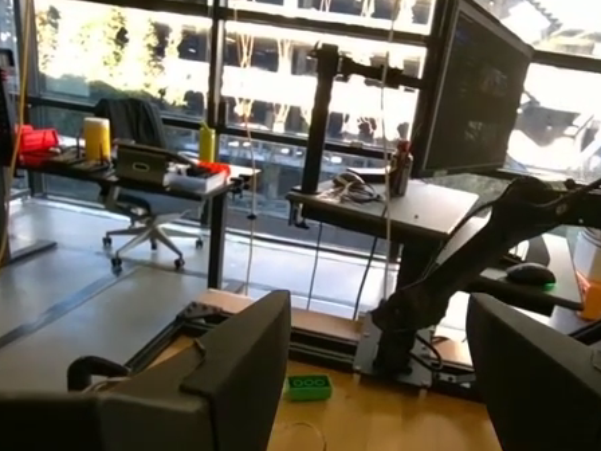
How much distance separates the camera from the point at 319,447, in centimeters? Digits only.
54.4
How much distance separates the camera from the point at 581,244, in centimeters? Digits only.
298.1
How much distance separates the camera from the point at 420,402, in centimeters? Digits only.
64.3
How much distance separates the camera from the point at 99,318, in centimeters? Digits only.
242.2
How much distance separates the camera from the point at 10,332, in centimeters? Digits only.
222.6
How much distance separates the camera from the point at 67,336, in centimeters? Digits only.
224.7
